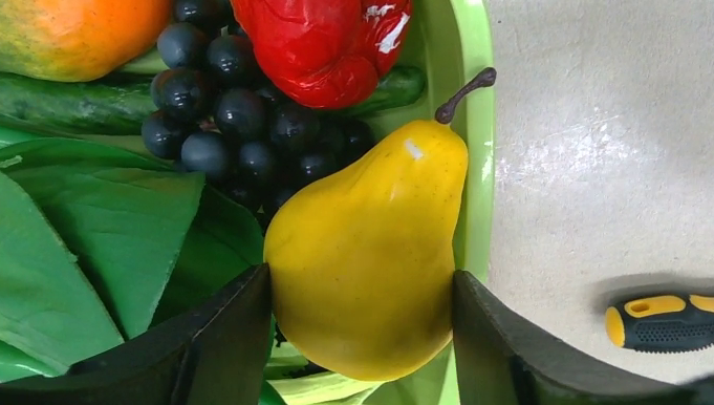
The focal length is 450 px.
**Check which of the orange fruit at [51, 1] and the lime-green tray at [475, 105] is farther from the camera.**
the orange fruit

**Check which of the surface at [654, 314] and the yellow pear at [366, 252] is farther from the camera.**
the surface at [654, 314]

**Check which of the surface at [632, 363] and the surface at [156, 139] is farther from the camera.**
the surface at [632, 363]

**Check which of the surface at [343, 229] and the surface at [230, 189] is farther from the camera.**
the surface at [230, 189]

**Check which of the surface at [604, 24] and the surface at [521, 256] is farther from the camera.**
the surface at [521, 256]

